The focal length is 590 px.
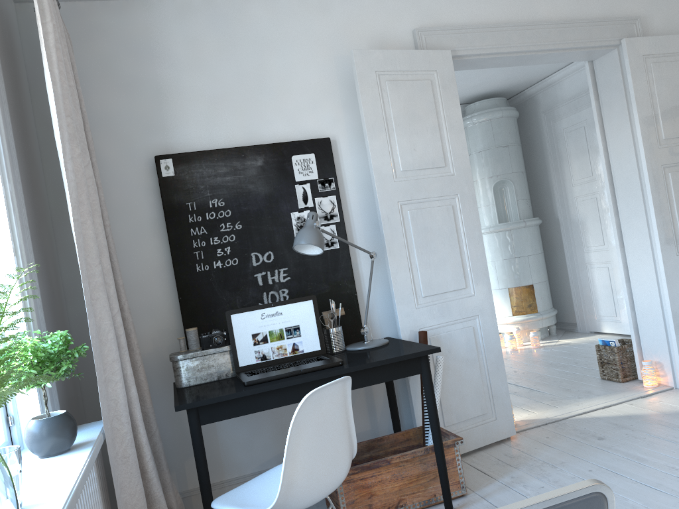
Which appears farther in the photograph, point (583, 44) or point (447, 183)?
point (583, 44)

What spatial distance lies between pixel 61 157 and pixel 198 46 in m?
1.22

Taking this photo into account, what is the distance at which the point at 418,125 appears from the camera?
336 centimetres

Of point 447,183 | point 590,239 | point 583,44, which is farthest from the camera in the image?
point 590,239

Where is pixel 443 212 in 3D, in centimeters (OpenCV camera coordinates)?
(60, -31, 340)

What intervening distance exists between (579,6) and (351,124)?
1817mm

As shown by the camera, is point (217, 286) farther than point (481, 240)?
No

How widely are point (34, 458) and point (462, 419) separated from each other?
225 centimetres

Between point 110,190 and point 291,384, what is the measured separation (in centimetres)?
143

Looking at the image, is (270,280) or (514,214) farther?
(514,214)

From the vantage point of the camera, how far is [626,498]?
2.52 m

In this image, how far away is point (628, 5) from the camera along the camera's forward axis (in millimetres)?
3977

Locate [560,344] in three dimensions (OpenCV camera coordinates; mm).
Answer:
(2274, 820, 6047)

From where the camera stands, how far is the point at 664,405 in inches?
144

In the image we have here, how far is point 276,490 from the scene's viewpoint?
2160 millimetres

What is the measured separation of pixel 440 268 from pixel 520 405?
1.45 m

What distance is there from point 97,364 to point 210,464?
1.21m

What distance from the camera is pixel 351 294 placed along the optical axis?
3.27 m

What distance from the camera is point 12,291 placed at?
2.05 meters

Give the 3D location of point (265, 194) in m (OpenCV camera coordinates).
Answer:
(-0.40, -0.38, 3.17)

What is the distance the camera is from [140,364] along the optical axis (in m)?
2.70

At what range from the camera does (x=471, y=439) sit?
3.36 meters

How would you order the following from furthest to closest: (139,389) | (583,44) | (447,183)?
1. (583,44)
2. (447,183)
3. (139,389)
